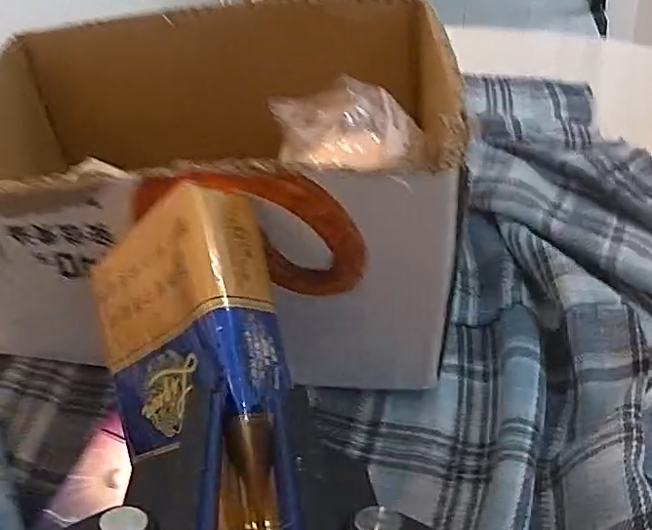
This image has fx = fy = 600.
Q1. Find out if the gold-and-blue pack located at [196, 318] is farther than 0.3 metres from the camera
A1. Nope

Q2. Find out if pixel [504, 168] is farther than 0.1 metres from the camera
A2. Yep

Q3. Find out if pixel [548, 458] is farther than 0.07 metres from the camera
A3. Yep

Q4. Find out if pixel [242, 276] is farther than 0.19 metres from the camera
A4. Nope

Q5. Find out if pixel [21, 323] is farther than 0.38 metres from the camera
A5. Nope

